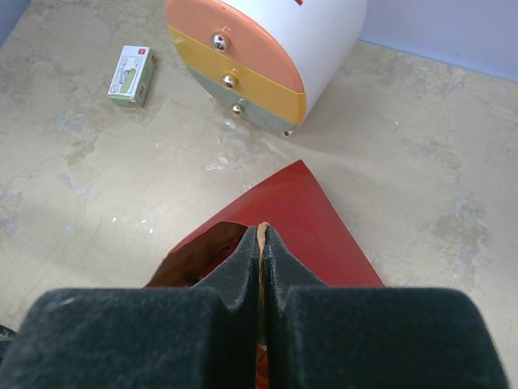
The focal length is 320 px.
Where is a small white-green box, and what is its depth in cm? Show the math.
Location: (128, 89)
Endpoints: (124, 105), (141, 46)
Size in the image = √((141 − 124)² + (105 − 46)²) = 61 px
True size ≈ 11.8 cm
Depth = focal length × true size ÷ size in the image = 320 × 11.8 ÷ 61 = 61.9 cm
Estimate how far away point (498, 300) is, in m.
0.48
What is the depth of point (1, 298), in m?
0.53
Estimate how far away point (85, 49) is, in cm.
64.7
